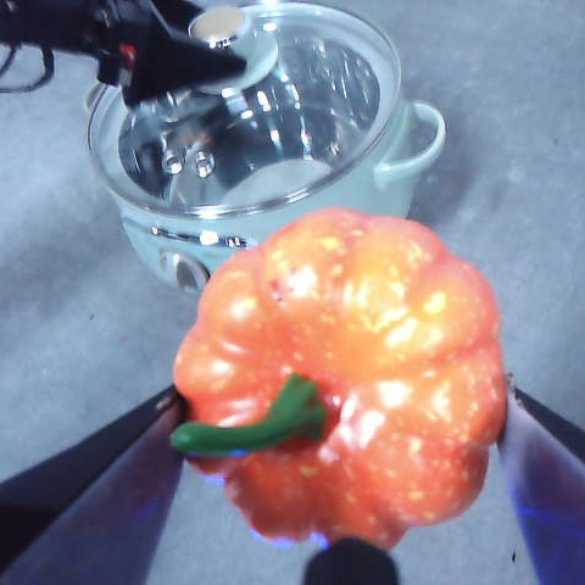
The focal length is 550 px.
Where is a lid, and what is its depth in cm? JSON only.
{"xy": [258, 111], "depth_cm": 52.1}
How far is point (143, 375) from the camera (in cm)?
46.0
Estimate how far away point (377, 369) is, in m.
0.105
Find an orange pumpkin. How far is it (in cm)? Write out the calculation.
Position in the image: (357, 366)
Edge pixels: (175, 362), (505, 390)
Span in pixels = √((505 − 175)² + (390 − 362)²) = 331 px
Actual span ≈ 6.7 cm
Depth = focal length × actual span ÷ span in pixels = 550 × 6.7 ÷ 331 = 11.1 cm
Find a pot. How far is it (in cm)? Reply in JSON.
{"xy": [394, 157], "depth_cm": 39.2}
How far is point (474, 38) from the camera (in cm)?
64.3
